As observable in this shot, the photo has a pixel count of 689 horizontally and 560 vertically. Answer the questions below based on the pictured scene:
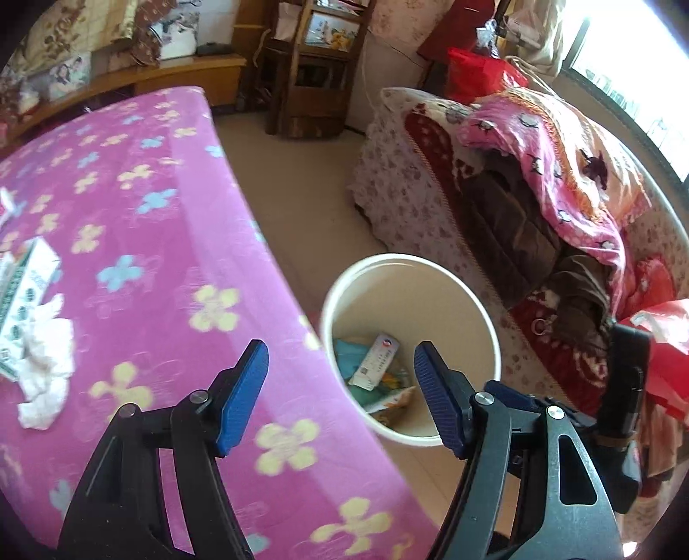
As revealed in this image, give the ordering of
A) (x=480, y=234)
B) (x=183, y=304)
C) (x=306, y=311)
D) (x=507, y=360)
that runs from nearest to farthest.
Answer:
(x=183, y=304), (x=480, y=234), (x=507, y=360), (x=306, y=311)

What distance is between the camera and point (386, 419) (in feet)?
1.392

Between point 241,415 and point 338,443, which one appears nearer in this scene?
point 241,415

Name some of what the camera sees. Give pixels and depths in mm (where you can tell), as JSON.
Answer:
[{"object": "pink flowered cloth", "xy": [142, 241], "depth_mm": 187}, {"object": "sofa", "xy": [409, 176], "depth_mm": 685}, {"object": "white bin", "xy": [487, 328], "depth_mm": 359}, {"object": "white medicine box", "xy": [376, 361], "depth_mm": 488}, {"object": "crumpled white tissue", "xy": [43, 366]}, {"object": "wooden shelf", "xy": [315, 65], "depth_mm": 983}]

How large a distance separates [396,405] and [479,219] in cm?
39.9

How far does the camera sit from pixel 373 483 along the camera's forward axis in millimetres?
137

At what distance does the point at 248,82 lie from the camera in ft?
3.869

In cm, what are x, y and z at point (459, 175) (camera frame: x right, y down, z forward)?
(27.6, -24.8, 54.2)

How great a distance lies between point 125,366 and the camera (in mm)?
130

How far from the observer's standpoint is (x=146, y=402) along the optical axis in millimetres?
124

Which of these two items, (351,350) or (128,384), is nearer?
(128,384)

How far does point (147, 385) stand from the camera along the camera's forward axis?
13.0cm

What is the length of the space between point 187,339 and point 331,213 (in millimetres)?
858

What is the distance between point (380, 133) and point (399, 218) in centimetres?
28.0

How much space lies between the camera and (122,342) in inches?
5.43

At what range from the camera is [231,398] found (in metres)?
0.075

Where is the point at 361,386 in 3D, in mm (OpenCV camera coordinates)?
(38, 190, 459)

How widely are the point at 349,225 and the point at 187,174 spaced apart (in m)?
0.727
